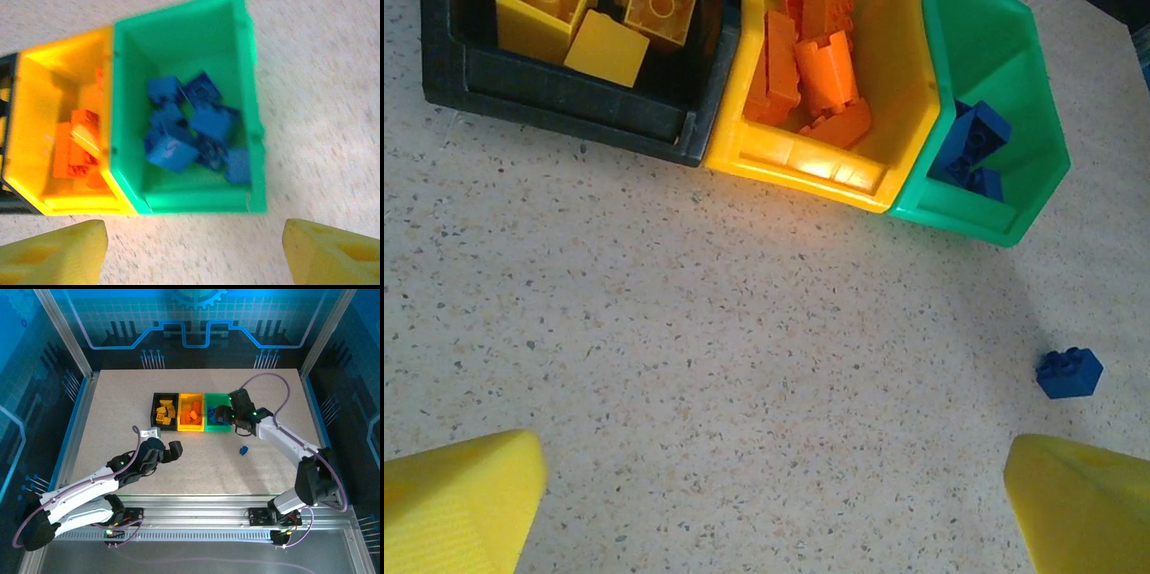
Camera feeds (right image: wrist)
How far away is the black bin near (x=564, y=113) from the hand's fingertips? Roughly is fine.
The gap is 0.19 m.

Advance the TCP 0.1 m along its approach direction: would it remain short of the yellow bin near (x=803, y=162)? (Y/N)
Y

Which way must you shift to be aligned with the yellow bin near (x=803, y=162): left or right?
Right, I think.

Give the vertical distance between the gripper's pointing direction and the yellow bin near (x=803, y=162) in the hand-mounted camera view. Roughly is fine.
About 0.02 m up.

